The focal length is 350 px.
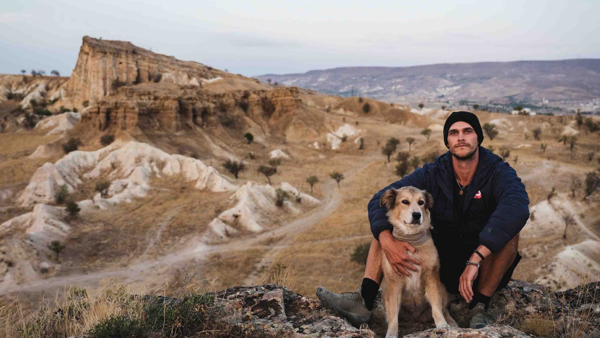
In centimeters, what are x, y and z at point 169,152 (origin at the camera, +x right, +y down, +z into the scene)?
(-1664, -206, 4519)

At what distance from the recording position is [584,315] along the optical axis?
4.68 m

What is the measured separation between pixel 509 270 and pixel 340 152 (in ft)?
179

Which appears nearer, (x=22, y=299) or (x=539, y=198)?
(x=22, y=299)

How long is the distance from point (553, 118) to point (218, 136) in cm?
6281

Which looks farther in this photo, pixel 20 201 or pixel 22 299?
pixel 20 201

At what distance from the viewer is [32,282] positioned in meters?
19.2

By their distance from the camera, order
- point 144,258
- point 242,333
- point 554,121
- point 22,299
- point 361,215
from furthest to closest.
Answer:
point 554,121 > point 361,215 > point 144,258 > point 22,299 > point 242,333

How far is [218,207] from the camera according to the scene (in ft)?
99.5

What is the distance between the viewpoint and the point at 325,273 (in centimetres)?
2070

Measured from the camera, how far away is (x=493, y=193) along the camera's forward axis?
16.2 ft

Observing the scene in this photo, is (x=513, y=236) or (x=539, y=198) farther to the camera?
(x=539, y=198)

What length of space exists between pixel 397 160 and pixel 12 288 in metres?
41.9

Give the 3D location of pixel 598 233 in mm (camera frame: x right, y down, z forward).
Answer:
(21695, 4666, 25688)

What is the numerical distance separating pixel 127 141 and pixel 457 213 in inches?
1774

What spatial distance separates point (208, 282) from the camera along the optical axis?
1841 centimetres

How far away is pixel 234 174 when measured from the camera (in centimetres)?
4222

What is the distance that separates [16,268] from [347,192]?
28606 mm

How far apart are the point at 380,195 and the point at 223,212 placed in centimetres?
2496

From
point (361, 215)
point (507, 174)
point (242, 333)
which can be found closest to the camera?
point (242, 333)

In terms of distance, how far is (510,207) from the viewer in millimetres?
4312

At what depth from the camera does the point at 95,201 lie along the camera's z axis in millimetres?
29656

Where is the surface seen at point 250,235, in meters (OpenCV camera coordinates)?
(-3.75, 5.08, 26.91)
